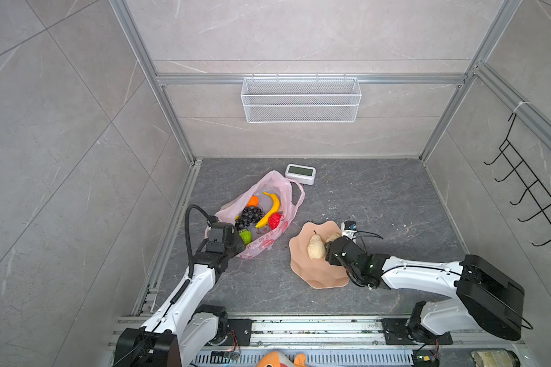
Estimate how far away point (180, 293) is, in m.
0.499
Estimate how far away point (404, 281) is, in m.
0.564
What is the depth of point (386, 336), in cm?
73.9
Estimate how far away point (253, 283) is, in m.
0.844
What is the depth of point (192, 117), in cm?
109.3
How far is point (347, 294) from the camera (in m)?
0.823
